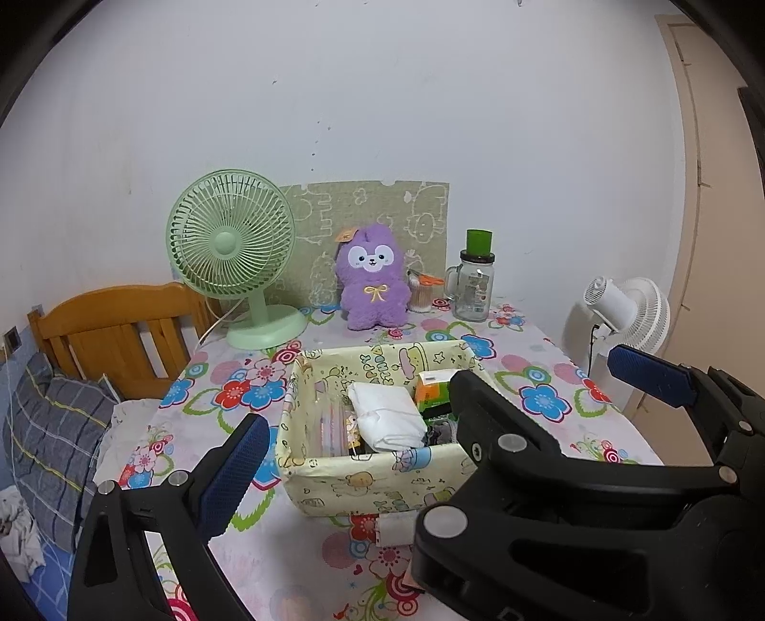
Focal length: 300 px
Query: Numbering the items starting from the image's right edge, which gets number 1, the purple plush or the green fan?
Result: The purple plush
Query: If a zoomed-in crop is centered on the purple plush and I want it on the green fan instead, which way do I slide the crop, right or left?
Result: Left
